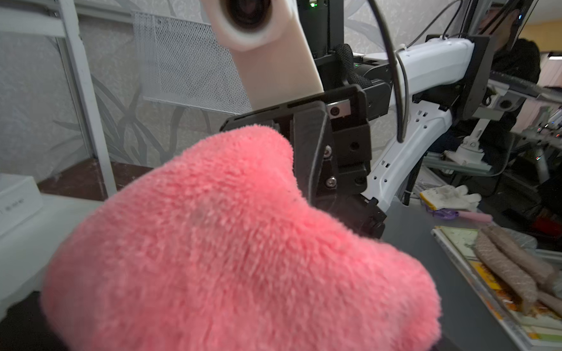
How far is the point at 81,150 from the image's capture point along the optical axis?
27.21 inches

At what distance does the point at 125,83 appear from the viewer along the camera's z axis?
2.150ft

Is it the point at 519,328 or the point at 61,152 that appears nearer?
the point at 519,328

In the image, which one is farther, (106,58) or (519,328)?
(106,58)

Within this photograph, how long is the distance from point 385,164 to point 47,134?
0.846 m

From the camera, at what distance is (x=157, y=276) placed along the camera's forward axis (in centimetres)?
4.5

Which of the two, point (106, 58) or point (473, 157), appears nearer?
point (106, 58)

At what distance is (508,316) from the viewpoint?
0.358 metres

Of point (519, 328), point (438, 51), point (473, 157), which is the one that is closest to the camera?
point (438, 51)

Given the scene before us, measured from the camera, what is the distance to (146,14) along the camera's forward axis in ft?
1.705

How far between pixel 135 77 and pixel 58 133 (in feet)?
0.836

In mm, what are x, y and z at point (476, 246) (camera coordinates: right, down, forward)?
(411, 140, 437)

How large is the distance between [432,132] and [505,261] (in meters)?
0.269

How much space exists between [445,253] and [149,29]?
0.890 metres

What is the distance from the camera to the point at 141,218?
0.048m

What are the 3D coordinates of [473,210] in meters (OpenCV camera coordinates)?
(0.556, 0.094, 0.599)

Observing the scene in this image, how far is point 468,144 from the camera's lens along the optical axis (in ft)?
2.866

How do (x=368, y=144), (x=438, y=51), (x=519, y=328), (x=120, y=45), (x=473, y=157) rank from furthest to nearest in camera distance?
(x=473, y=157)
(x=120, y=45)
(x=519, y=328)
(x=438, y=51)
(x=368, y=144)

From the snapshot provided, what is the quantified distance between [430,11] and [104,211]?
0.790m

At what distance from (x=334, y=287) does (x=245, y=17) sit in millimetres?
114

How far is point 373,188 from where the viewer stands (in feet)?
1.243

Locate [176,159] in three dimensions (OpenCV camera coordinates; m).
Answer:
(-0.027, -0.004, 0.056)

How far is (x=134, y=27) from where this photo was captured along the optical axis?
515mm
